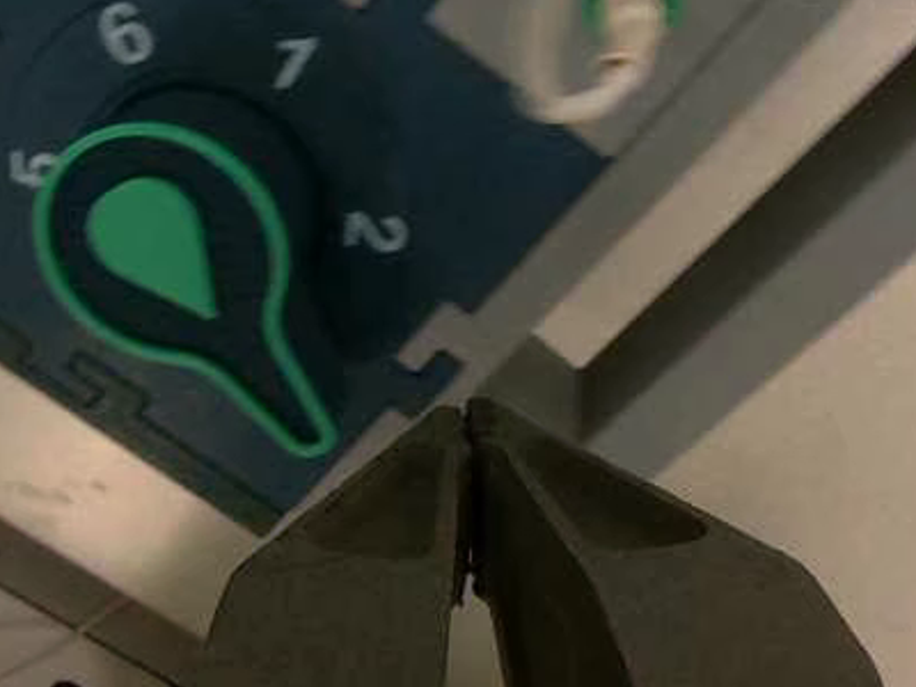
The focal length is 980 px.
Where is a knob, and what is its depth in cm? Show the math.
Location: (177, 195)
Opposite edges: (160, 362), (292, 142)
Size in the image = √((292 − 160)² + (362 − 142)²) = 257 px
Real size ≈ 4.2 cm
Distance = focal length × real size / size in the image = 980 × 4.2 / 257 = 16.0 cm
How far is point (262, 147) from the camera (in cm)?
15.3
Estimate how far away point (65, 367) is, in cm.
19.1
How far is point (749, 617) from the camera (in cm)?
7.6
